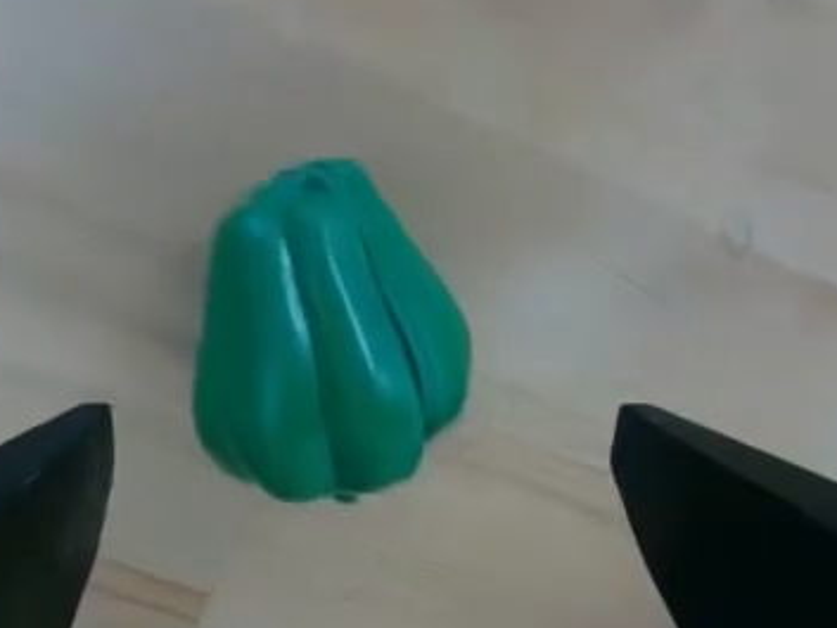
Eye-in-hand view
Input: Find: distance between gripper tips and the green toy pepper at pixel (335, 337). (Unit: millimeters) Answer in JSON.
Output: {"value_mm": 17}
